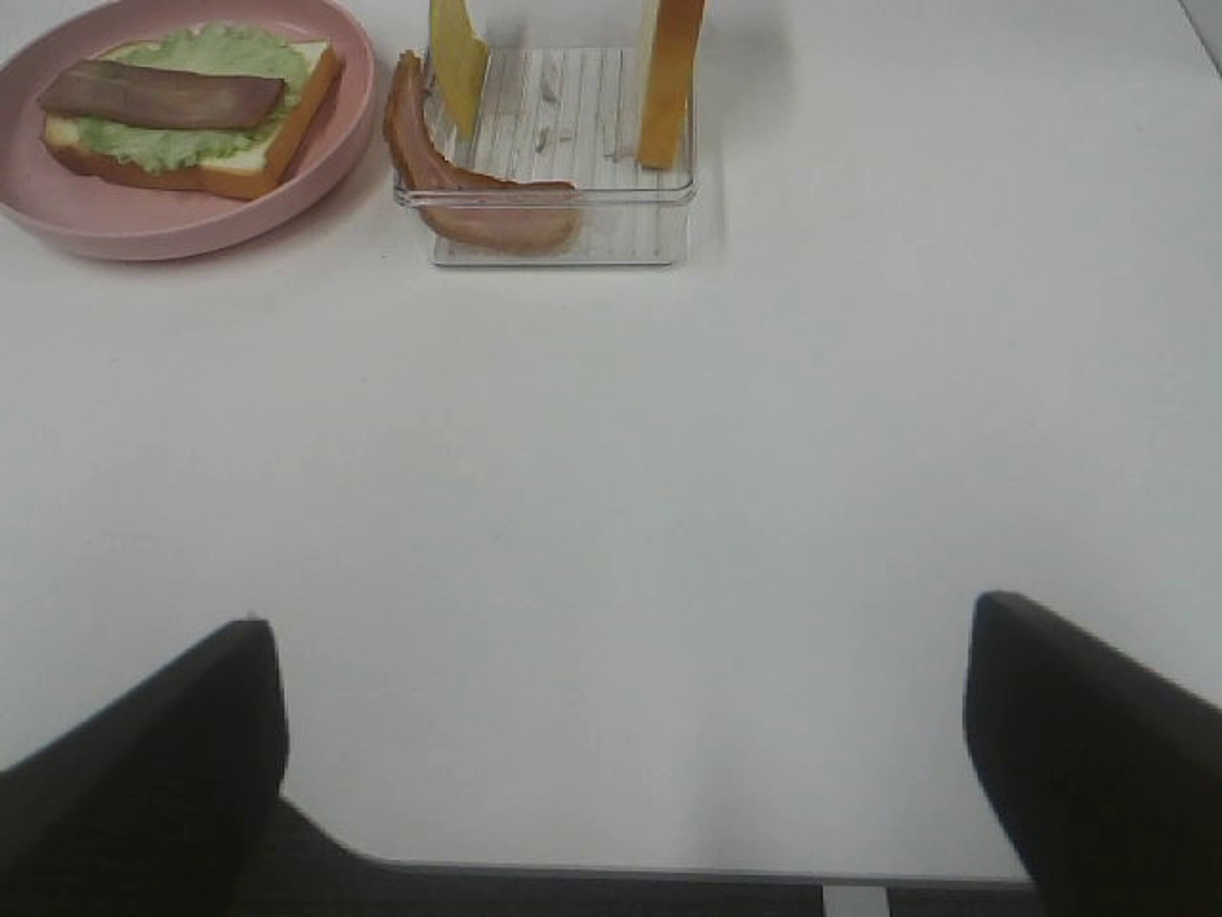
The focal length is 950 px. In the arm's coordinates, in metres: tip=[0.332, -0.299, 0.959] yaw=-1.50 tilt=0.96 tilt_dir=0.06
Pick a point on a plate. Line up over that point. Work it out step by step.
Plate: pixel (96, 218)
Spot straight below the gripper: (583, 911)
Error right in the image ≈ -0.236 m
Error up in the image ≈ 0.301 m
Image right, in the arm's axes = (cos(yaw), sin(yaw)) = (cos(-1.50), sin(-1.50)) = (0.071, -0.997)
Image up, in the arm's axes = (-sin(yaw), cos(yaw)) = (0.997, 0.071)
Move = error right × image right + error up × image up = -0.236 × (0.071, -0.997) + 0.301 × (0.997, 0.071) = (0.283, 0.257) m
New position = tip + move = (0.332, -0.299) + (0.283, 0.257) = (0.615, -0.042) m
Length of the move = √(0.283² + 0.257²) = 0.382 m
Lined up before the move (within 0.02 m)? 0.382 ≥ 0.02, so no
